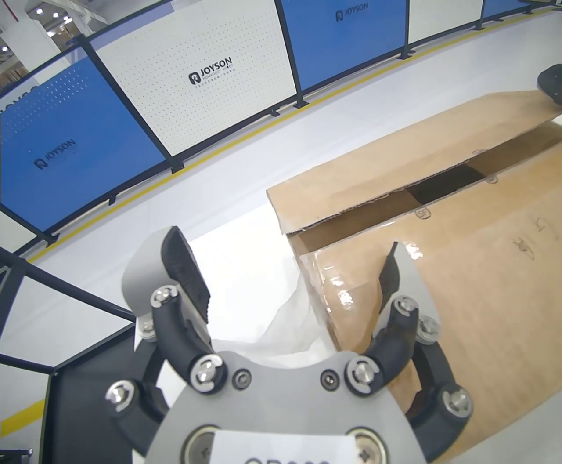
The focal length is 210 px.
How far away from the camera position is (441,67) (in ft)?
6.671

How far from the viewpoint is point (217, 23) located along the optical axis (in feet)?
5.184

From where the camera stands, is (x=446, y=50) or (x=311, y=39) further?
(x=446, y=50)

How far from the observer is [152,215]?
1.763 metres

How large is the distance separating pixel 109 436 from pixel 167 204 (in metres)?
1.643

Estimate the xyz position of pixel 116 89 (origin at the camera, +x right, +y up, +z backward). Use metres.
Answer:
(-1.364, 1.143, -1.574)

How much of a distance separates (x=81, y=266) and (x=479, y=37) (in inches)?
202.64

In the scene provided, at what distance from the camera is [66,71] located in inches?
53.89

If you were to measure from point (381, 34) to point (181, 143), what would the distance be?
246.7cm

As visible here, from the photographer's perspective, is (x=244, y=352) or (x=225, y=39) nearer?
(x=244, y=352)

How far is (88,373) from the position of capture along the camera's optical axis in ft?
1.884

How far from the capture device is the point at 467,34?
248.8 cm

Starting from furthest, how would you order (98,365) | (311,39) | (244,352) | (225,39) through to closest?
(311,39) → (225,39) → (98,365) → (244,352)

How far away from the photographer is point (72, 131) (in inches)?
63.32

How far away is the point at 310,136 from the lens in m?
1.839

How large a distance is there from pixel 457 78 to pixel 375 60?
95.1 cm

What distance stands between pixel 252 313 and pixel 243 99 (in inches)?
89.71

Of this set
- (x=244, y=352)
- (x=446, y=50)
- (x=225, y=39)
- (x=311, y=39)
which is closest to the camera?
(x=244, y=352)

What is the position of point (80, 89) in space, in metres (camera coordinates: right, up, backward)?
(-1.591, 1.101, -1.471)

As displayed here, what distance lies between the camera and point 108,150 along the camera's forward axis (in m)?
1.811

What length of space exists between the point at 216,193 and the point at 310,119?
3.853 feet

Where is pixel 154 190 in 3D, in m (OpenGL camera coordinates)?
(-1.310, 0.418, -2.037)

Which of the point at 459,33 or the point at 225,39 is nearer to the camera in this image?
the point at 225,39
